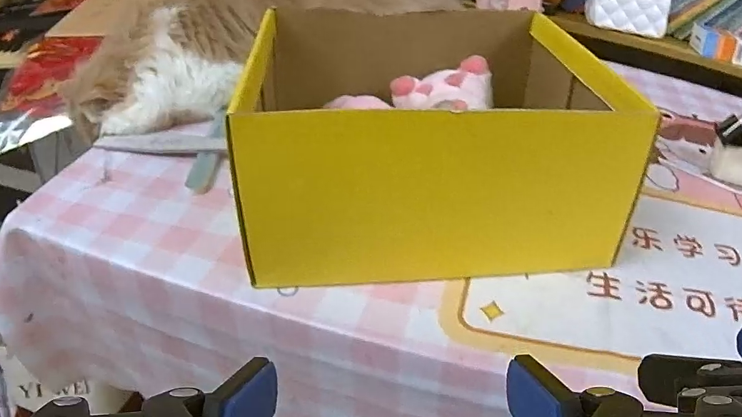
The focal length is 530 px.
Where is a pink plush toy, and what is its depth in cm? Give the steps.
Location: (464, 88)
Endpoints: (390, 88), (490, 82)
Apparent span = √((490 − 390)² + (88 − 82)²) = 100 px
Physical span ≈ 8.1 cm
Depth = focal length × physical span / apparent span = 530 × 8.1 / 100 = 42.9 cm
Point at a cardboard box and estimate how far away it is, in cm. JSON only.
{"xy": [532, 185], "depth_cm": 29.1}
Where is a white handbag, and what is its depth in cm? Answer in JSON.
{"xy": [631, 4], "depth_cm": 66.4}
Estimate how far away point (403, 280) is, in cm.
32.7
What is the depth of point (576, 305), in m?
0.318
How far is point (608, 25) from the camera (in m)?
0.688
